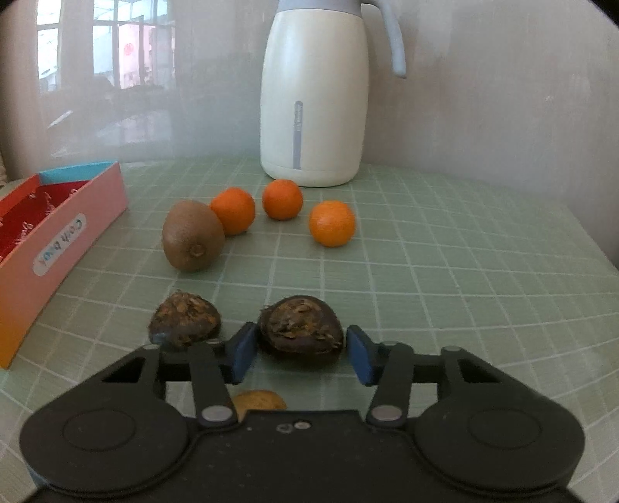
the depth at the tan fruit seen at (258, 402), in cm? 11.2 cm
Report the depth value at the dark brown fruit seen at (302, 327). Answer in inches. 5.7 in
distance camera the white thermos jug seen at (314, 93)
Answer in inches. 10.6 in
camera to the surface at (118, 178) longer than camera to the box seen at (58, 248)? yes
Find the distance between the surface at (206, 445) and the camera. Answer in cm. 4.6 cm
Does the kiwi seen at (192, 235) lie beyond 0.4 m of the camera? no
